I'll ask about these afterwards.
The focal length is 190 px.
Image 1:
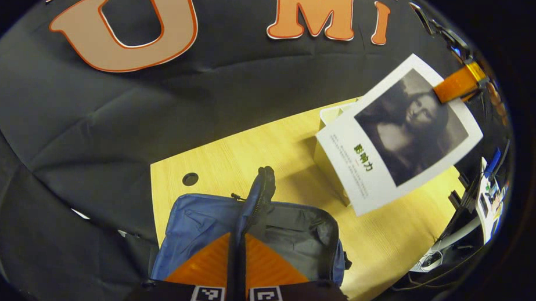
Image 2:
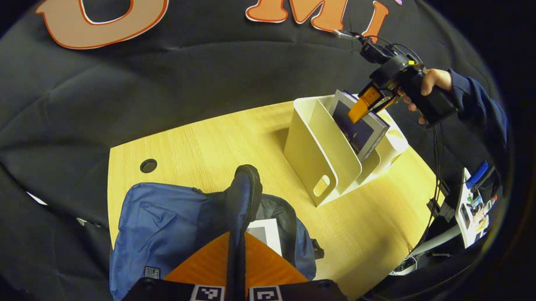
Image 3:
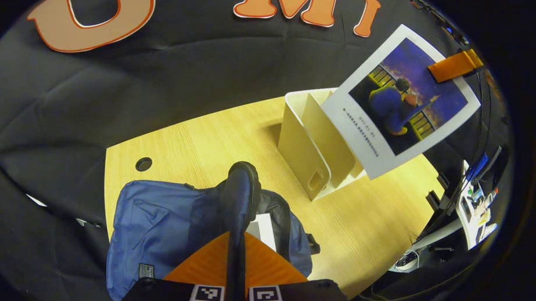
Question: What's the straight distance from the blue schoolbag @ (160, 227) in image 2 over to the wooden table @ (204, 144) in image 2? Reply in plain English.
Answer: roughly 35.0 centimeters

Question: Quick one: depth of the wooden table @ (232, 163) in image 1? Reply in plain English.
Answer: Maybe 62.2 centimeters.

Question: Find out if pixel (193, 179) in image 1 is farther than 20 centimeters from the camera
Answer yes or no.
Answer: Yes

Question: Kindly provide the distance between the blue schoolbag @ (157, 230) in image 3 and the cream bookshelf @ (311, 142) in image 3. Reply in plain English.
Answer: ~37.9 centimeters

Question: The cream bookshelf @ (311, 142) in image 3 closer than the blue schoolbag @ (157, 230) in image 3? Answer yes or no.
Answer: No

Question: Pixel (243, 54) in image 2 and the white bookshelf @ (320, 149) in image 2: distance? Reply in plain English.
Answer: Straight line: 35.0 centimeters.

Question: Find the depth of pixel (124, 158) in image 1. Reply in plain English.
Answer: The depth is 47.5 centimeters.

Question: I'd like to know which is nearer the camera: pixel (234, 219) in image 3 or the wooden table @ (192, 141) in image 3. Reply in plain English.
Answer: The closer one is pixel (234, 219) in image 3.

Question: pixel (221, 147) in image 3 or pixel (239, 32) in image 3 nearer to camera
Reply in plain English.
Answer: Pixel (239, 32) in image 3, by the look of it.

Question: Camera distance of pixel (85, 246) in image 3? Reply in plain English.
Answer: Roughly 37.2 centimeters from the viewpoint.

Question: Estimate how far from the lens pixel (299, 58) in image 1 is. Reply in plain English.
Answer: I'd say 52.0 centimeters.

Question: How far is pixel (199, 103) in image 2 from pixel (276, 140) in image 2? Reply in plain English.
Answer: It's about 28.8 centimeters.

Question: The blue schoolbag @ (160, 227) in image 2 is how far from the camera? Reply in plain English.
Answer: Close to 27.9 centimeters.

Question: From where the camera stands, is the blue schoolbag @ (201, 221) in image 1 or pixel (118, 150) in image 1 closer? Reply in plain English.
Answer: I'd say the blue schoolbag @ (201, 221) in image 1.

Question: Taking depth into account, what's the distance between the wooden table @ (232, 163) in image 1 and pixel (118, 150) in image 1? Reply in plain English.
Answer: Estimated: 39.1 centimeters.

